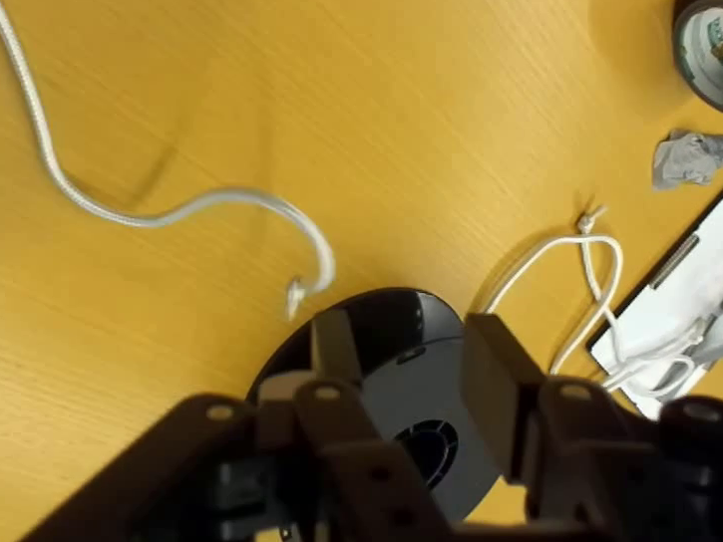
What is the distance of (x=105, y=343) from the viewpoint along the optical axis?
1.326ft

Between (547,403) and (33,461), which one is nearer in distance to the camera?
(547,403)

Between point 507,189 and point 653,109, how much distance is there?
13.8 centimetres

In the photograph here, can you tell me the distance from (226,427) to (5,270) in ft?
0.951

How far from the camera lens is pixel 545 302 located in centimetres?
60.8

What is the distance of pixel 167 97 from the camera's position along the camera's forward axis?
35.9 cm

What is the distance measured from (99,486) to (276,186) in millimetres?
332

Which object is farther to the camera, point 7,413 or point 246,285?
point 246,285

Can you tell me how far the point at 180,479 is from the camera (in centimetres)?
10.0

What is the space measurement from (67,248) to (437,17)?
245 mm

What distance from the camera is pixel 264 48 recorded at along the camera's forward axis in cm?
37.7

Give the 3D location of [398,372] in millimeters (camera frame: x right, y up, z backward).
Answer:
(21, -61, -446)

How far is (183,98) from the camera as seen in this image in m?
0.365

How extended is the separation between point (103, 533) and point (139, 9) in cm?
29.8

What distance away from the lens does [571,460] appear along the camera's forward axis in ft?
0.362

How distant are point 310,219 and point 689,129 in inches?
13.20

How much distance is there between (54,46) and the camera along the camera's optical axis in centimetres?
31.9

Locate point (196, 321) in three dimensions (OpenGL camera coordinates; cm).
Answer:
(-9.9, -3.0, -43.1)

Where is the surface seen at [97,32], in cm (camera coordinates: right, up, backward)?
(-12.3, 11.1, -32.7)

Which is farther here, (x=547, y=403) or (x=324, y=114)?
(x=324, y=114)

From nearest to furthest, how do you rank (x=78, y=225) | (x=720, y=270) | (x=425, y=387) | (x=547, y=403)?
(x=547, y=403) → (x=78, y=225) → (x=425, y=387) → (x=720, y=270)

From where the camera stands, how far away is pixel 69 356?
39.5 cm

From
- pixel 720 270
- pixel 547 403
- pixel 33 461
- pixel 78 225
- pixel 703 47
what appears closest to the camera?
pixel 547 403
